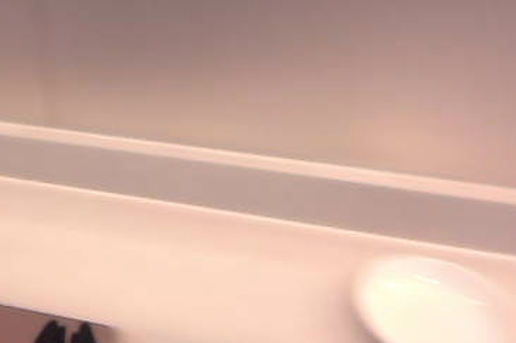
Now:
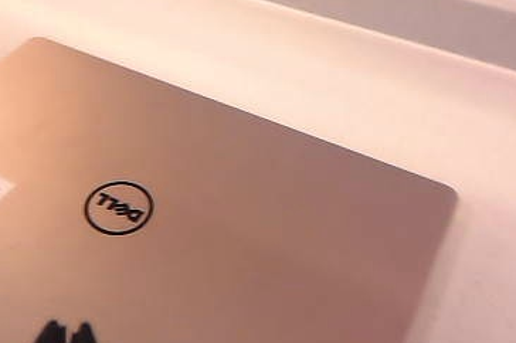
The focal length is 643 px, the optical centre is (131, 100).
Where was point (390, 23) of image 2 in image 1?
[74, 176]
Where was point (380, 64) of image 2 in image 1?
[67, 215]
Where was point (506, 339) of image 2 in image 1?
out of view
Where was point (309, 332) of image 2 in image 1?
out of view
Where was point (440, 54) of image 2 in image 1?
[117, 196]
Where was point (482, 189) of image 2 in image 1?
[144, 316]
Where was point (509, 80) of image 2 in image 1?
[171, 210]
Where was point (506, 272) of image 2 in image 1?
out of view
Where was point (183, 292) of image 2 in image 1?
out of view
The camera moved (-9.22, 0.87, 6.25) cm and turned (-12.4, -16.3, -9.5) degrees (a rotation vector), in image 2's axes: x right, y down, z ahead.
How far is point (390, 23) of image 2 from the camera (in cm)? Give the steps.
In image 1: (74, 176)
Lens distortion: small
Without the rotation = (74, 176) rotated by (12.4, 16.3, 9.5) degrees = (258, 41)
Parallax in x = 258 - 390 = -132 px
Pixels from centre = 258 - 131 = 127 px
Depth = (focal length * move right - pixels from centre * move ahead) / parallax = (643 * (-9.22) - 127 * 6.25) / (-132) = (-5928.46 - 793.75) / (-132) = -6722.21 / (-132) = 50.9 cm
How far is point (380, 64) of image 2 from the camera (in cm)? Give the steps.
In image 1: (67, 215)
Lens distortion: small
Without the rotation = (67, 215) rotated by (12.4, 16.3, 9.5) degrees = (244, 78)
Parallax in x = 244 - 380 = -136 px
Pixels from centre = 244 - 131 = 113 px
Depth = (focal length * move right - pixels from centre * move ahead) / parallax = (643 * (-9.22) - 113 * 6.25) / (-136) = (-5928.46 - 706.25) / (-136) = -6634.71 / (-136) = 48.8 cm
